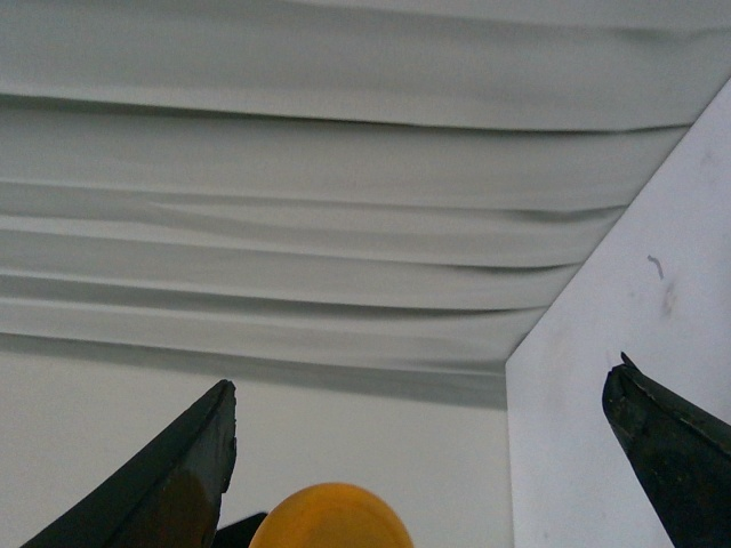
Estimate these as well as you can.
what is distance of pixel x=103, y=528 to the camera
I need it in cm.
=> The depth is 6.1 centimeters.
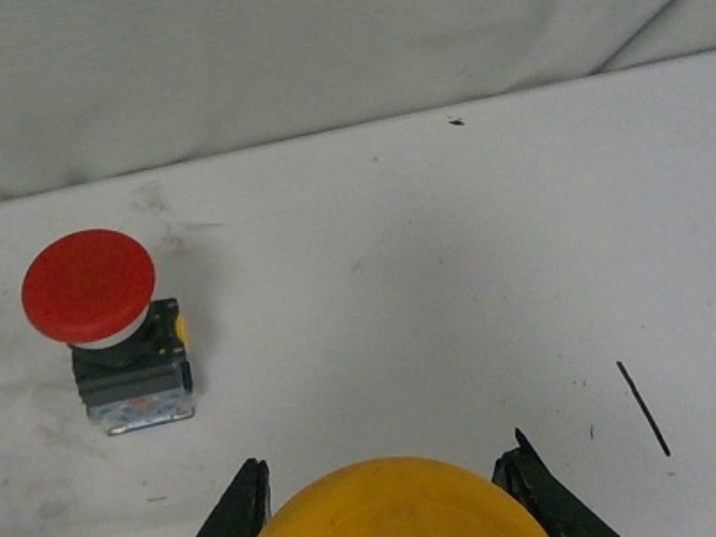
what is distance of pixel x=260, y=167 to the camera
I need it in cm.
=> The depth is 32.2 centimeters.
